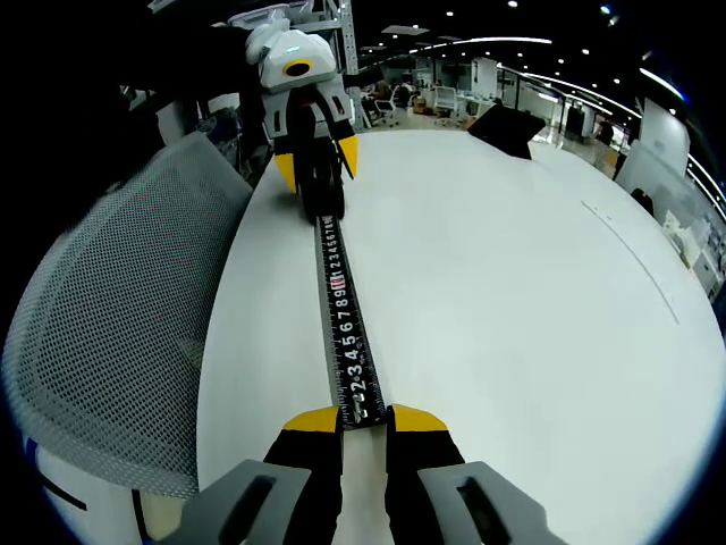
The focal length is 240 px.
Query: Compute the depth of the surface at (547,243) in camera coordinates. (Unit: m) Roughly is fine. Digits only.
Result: 0.21
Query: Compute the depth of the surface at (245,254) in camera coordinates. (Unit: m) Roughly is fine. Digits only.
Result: 0.23
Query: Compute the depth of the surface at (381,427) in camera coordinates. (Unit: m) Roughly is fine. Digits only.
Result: 0.11
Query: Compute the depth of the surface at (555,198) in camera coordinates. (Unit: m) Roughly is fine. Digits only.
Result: 0.29
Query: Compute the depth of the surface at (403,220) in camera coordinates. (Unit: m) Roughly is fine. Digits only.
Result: 0.24
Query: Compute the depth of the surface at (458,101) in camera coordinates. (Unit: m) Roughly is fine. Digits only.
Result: 2.97
